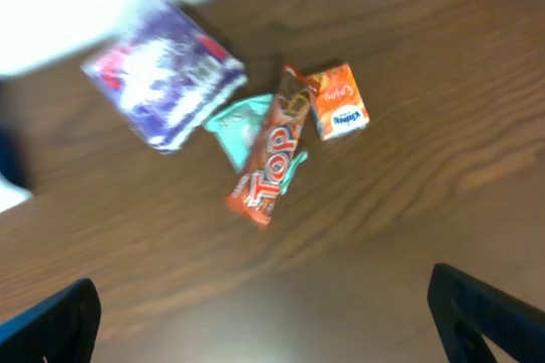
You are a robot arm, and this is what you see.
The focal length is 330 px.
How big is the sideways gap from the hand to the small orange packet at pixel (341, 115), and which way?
Right: 9.4 cm
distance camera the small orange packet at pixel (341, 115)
Approx. 36.0 cm
